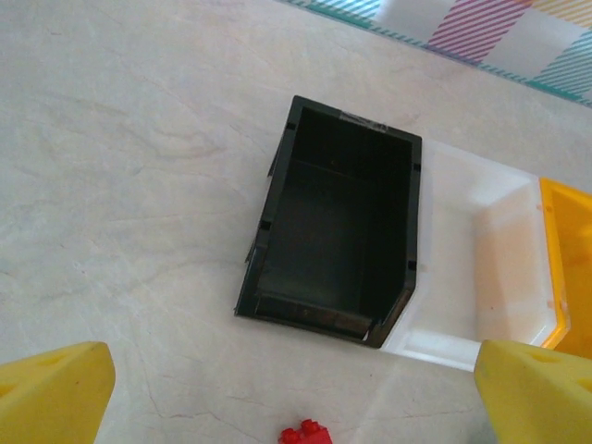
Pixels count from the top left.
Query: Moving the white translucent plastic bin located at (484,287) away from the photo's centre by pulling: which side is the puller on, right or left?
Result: right
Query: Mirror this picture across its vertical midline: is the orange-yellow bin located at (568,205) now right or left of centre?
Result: left
